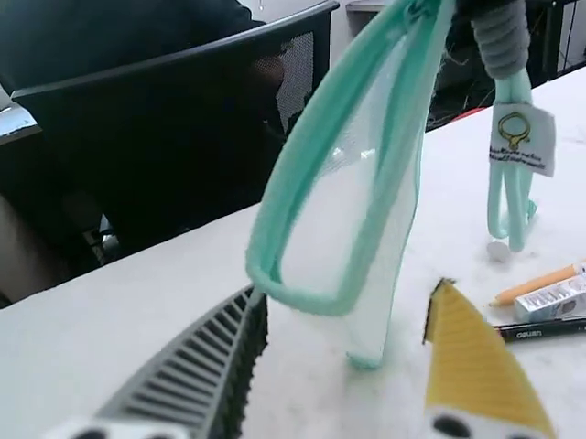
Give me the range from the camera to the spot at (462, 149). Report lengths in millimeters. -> The spot at (462, 149) sits about 541 mm away.
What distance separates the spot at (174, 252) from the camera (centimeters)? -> I'd say 50.1 cm.
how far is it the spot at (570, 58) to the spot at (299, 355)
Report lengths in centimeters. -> Best guess: 310.1 cm.
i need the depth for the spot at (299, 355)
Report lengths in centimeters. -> 32.2 cm from the camera.
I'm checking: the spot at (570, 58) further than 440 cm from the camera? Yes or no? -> No.
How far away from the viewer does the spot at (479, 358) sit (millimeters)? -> Estimated at 96 mm.
